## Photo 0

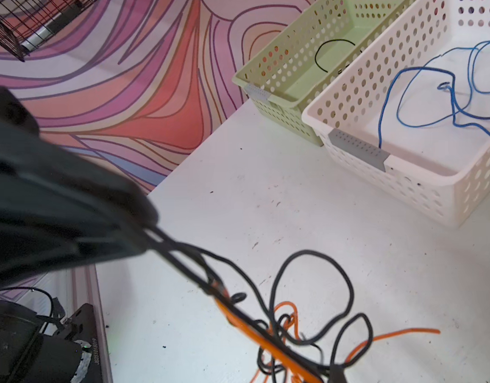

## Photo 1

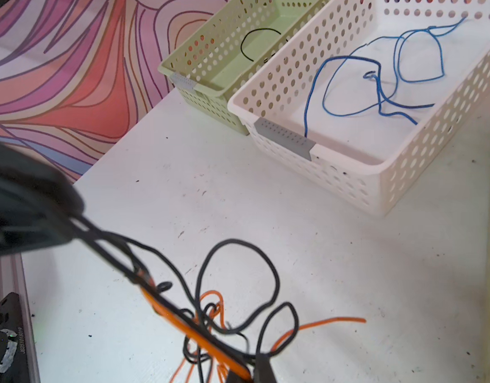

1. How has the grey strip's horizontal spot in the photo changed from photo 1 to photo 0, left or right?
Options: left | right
right
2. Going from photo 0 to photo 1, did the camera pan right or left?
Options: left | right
right
